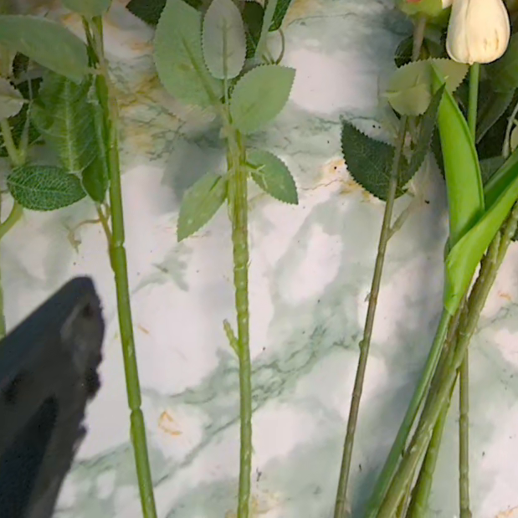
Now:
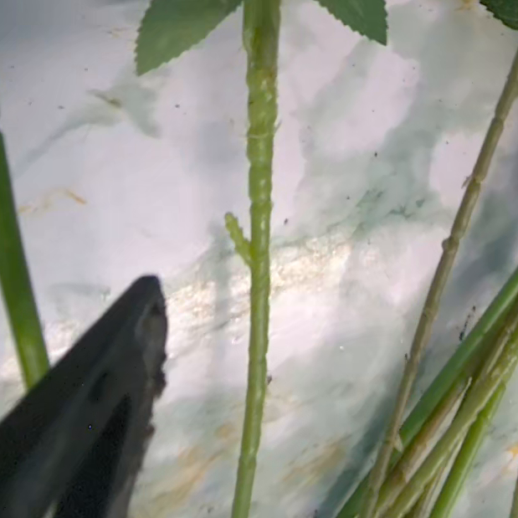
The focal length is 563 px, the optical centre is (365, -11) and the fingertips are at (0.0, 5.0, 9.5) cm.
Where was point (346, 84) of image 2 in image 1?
[294, 254]
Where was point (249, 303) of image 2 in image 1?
[239, 403]
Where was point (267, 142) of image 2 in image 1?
[244, 274]
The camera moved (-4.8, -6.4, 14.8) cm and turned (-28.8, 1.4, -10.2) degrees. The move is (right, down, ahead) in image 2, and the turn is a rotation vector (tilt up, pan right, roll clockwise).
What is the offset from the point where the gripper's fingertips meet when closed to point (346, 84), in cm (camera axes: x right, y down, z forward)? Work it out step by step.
In image 1: (294, 254)
Lens distortion: small, but non-square pixels can throw off triangulation
Depth by eye ≈ 17.5 cm
Right of the camera ≈ -0.6 cm
Down from the camera ≈ 2.8 cm
Offset = (right, down, depth) - fingertips = (-0.6, 2.8, 17.5) - (0.0, 5.0, 9.5) = (-0.6, -2.2, 8.0) cm
Between the fingers? no
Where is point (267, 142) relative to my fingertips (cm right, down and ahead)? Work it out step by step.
In image 1: (244, 274)
Lens distortion: small, but non-square pixels can throw off triangulation
Depth by eye ≈ 14.1 cm
Right of the camera ≈ -2.5 cm
Down from the camera ≈ 3.6 cm
Offset = (right, down, depth) - fingertips = (-2.5, 3.6, 14.1) - (0.0, 5.0, 9.5) = (-2.5, -1.4, 4.6) cm
Between the fingers? no
